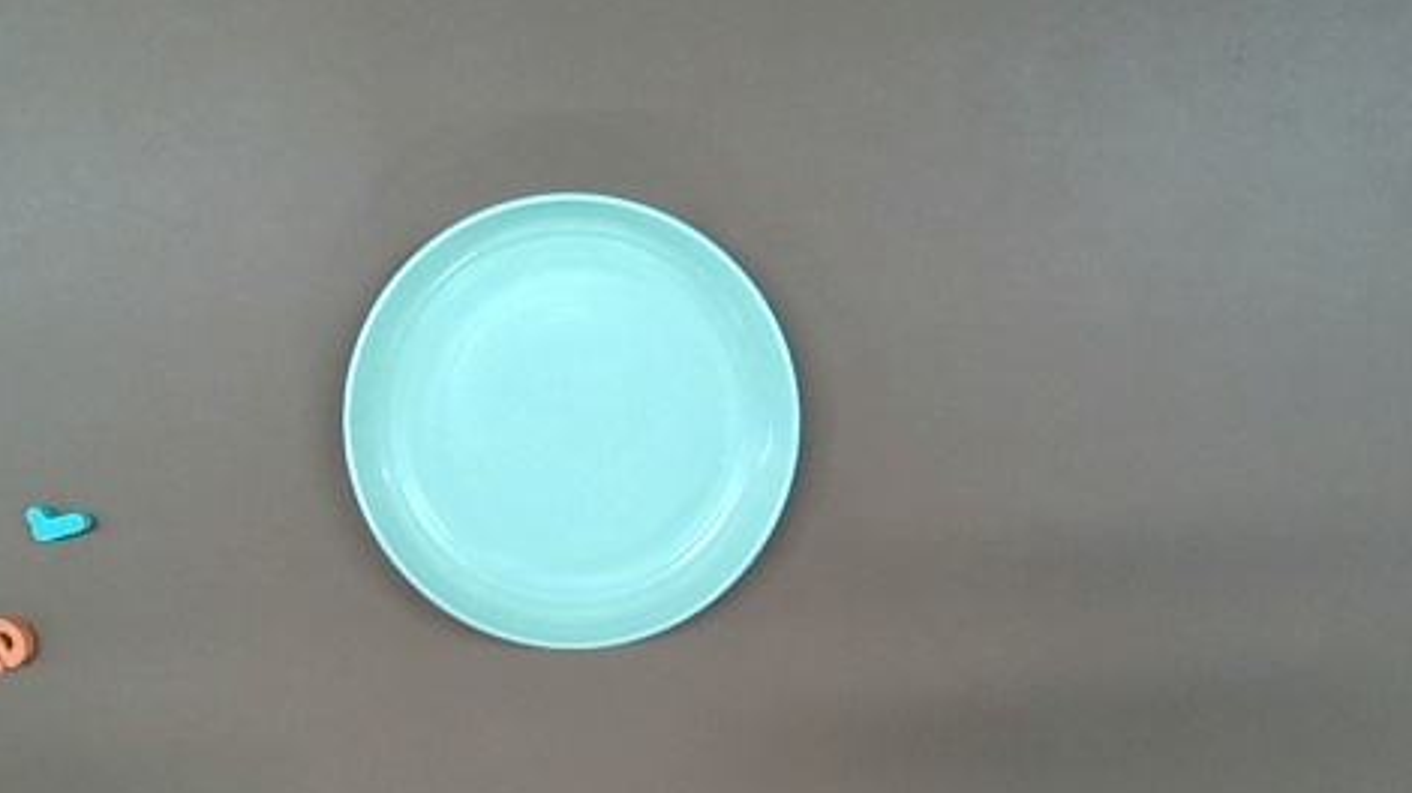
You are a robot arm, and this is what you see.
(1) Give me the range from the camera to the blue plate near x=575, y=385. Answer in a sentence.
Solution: It's 52 centimeters away.
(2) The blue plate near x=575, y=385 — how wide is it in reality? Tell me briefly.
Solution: Close to 20 centimeters.
